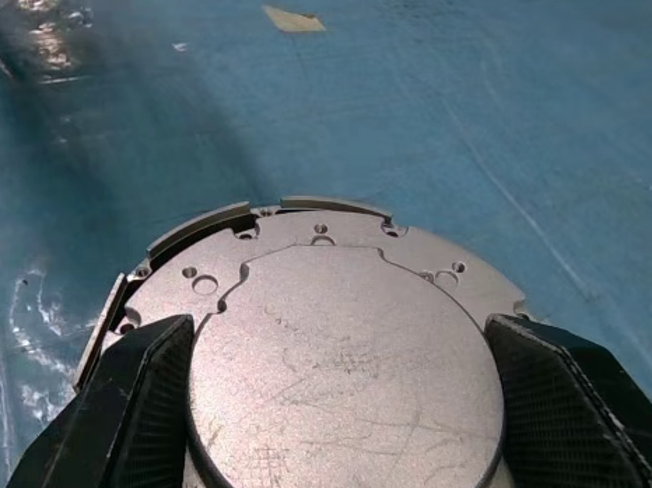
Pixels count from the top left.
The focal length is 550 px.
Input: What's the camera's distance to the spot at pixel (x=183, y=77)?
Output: The range from the camera to the spot at pixel (x=183, y=77) is 23.5 cm.
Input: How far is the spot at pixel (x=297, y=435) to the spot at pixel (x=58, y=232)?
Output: The straight-line distance between the spot at pixel (x=297, y=435) and the spot at pixel (x=58, y=232) is 11.8 cm.
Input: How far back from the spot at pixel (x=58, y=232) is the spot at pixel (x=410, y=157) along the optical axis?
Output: The camera's distance to the spot at pixel (x=410, y=157) is greater than its distance to the spot at pixel (x=58, y=232) by 6.2 cm.
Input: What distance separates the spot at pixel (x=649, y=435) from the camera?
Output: The spot at pixel (x=649, y=435) appears at a camera distance of 6.7 cm.
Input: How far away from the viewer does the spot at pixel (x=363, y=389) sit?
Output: The distance from the camera to the spot at pixel (x=363, y=389) is 9.2 cm.
